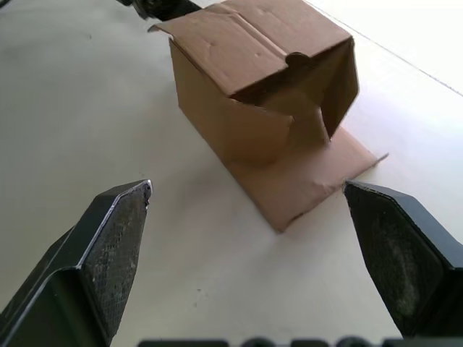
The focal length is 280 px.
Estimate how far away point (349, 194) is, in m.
0.102
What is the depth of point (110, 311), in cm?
6.7
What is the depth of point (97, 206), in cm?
7.3
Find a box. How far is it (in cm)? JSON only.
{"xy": [265, 74], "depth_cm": 16.3}
